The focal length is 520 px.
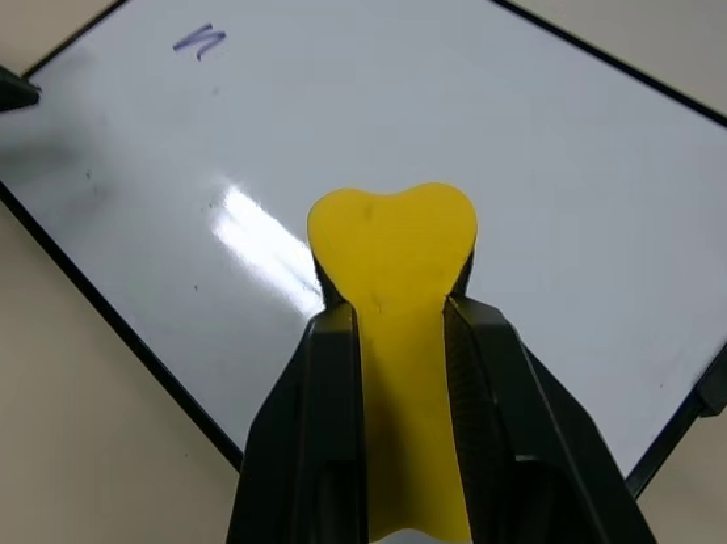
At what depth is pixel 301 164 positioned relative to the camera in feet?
0.645

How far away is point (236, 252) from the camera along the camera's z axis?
18.4cm

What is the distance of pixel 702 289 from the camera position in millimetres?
166

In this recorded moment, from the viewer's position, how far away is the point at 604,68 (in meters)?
0.203

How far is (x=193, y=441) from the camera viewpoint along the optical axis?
16.7 centimetres

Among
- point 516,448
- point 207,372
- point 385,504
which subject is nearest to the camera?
point 516,448

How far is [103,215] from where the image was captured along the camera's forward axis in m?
0.194

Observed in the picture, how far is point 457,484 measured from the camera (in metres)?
0.094

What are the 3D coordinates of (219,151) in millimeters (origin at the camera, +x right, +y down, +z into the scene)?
(-56, -47, 202)

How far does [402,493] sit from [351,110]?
6.02 inches

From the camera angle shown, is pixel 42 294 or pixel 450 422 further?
pixel 42 294

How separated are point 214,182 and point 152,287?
0.046 metres

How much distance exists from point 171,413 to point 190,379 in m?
0.014

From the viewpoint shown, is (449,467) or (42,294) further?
(42,294)

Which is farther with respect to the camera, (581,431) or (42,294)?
(42,294)

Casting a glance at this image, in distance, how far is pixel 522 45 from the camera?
210 mm

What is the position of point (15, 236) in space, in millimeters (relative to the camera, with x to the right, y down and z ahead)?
(-135, -14, 196)

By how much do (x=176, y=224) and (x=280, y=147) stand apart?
1.94 inches

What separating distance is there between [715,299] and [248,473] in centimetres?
16.3

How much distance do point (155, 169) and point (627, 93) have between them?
18.4 cm

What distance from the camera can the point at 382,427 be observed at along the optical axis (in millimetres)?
95

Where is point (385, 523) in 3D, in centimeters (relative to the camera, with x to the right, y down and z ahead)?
(0.4, 4.4, 9.1)

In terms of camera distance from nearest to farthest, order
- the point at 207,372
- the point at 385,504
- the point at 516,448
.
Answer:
the point at 516,448
the point at 385,504
the point at 207,372
